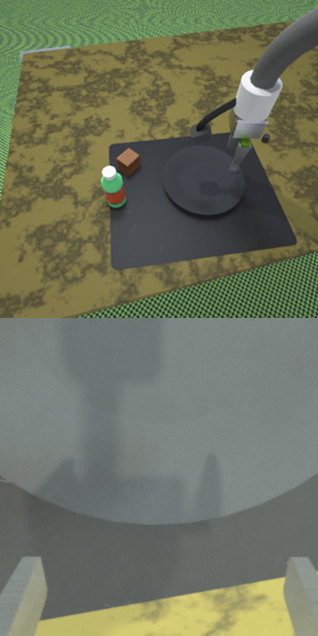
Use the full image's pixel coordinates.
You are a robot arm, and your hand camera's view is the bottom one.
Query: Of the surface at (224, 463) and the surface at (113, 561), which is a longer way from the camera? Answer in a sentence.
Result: The surface at (113, 561) is further away.
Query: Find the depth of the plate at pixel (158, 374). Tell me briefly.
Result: 20.4 centimetres or so.
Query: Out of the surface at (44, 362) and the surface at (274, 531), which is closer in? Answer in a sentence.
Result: The surface at (44, 362) is closer to the camera.
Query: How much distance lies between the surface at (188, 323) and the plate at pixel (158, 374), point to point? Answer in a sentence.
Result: It comes to 2.6 centimetres.
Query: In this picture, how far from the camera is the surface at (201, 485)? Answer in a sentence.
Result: I'd estimate 22.1 centimetres.
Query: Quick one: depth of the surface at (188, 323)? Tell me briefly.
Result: Somewhere near 19.3 centimetres.
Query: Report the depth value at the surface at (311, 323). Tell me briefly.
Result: About 19.4 centimetres from the camera.
